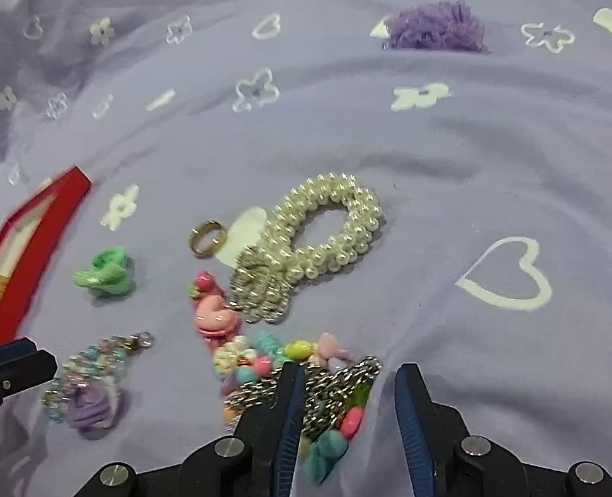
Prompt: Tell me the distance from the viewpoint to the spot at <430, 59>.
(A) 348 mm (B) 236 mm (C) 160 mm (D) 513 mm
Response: (B)

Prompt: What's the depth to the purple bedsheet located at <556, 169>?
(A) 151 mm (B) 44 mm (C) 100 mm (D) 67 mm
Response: (A)

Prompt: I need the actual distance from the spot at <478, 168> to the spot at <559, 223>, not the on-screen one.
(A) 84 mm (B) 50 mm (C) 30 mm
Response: (B)

